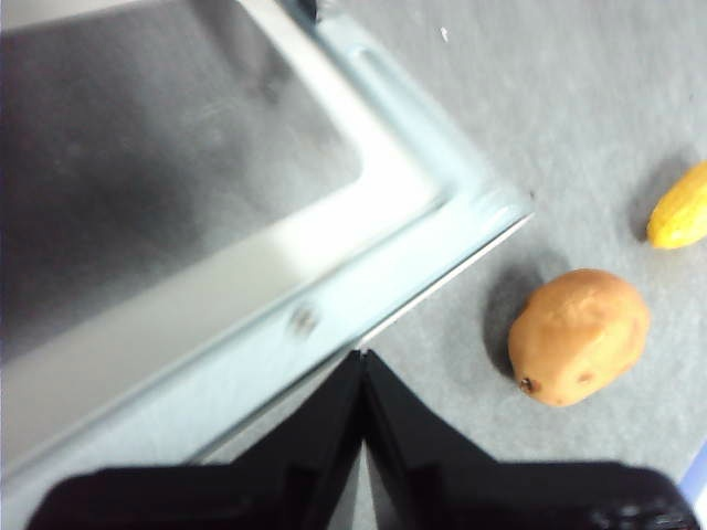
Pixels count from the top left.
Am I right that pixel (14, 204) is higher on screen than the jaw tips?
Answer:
yes
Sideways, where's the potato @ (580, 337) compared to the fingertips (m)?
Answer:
right 0.111 metres
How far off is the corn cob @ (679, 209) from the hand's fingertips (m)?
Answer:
~0.340 metres
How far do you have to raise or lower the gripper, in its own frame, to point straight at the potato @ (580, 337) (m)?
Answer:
down 0.054 metres
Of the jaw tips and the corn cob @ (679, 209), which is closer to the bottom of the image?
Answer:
the jaw tips
